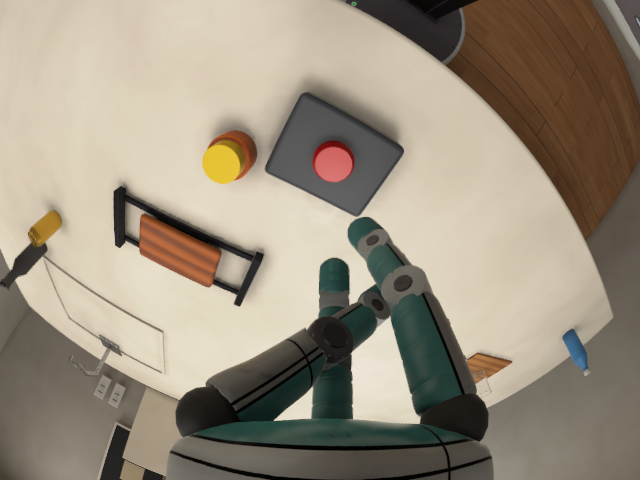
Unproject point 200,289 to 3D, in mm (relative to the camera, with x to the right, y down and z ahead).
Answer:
(-278, 115, 539)

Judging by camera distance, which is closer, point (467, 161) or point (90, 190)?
point (467, 161)

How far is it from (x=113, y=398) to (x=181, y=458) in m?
2.82

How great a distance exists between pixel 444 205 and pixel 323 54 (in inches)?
11.81

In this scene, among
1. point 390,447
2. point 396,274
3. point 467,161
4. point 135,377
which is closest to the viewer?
point 390,447

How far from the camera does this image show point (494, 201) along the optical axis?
0.38 meters

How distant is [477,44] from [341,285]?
4.780 feet

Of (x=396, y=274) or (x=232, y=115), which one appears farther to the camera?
(x=232, y=115)

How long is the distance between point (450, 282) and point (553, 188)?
0.996 ft

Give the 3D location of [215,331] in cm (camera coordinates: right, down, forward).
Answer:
(-29.4, 25.7, 64.1)

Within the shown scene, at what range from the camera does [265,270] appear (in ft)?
1.61

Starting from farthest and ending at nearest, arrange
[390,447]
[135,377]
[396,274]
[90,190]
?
[135,377] > [90,190] > [396,274] > [390,447]

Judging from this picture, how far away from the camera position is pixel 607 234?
121.1 cm

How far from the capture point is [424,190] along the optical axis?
1.235ft

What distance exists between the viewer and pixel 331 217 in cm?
41.5

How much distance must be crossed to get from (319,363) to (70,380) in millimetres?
3073

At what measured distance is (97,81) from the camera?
0.863ft

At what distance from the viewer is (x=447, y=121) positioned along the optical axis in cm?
30.9

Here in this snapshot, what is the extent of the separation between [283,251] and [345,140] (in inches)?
9.49

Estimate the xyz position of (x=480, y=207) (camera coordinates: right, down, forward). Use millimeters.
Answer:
(284, -58, 385)

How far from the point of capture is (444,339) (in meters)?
0.05

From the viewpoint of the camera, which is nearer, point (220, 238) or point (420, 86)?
point (420, 86)

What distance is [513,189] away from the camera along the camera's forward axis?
358 mm
